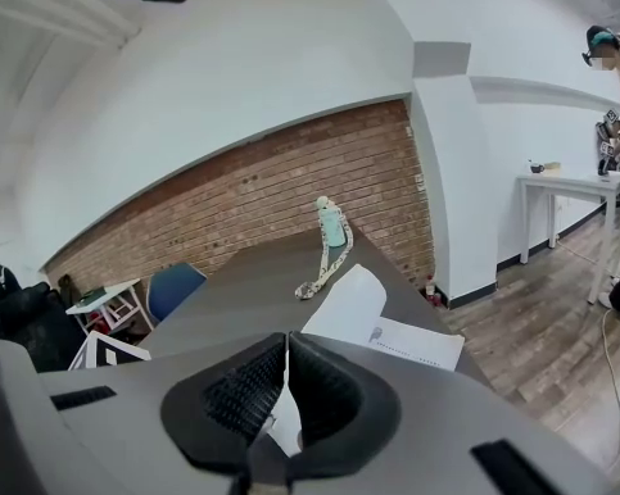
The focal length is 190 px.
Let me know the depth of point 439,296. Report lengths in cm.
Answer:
Estimated at 140.2 centimetres.
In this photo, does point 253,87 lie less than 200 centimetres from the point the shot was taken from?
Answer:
Yes
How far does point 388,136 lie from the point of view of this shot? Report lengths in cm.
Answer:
About 116.4 centimetres.
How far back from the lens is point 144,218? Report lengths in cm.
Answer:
Approximately 133.1 centimetres.
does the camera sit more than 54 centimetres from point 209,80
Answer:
Yes
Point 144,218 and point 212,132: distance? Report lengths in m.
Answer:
Just about 1.023 metres.
